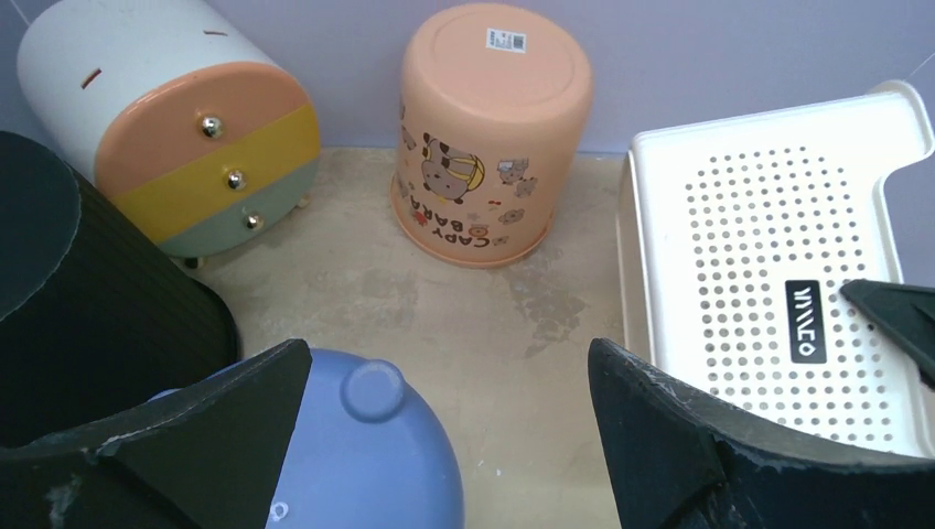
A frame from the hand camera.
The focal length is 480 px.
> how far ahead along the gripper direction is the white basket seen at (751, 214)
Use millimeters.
183 mm
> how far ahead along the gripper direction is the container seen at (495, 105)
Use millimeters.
340 mm
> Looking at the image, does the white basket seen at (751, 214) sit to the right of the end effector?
yes
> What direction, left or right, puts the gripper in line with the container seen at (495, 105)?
right
